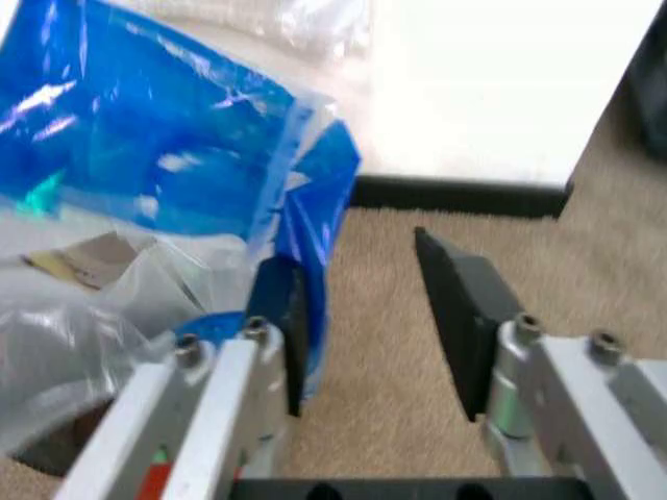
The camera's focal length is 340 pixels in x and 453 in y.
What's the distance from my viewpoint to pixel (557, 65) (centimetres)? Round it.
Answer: That's 44 centimetres.
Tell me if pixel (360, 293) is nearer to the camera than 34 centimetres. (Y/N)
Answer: N
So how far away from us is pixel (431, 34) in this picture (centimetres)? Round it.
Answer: Depth: 42 centimetres.
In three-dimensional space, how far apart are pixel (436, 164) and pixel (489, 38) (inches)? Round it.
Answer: I get 6 inches.
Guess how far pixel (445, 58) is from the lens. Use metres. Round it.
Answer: I'd estimate 0.44 metres.
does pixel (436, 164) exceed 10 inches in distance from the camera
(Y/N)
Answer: Y
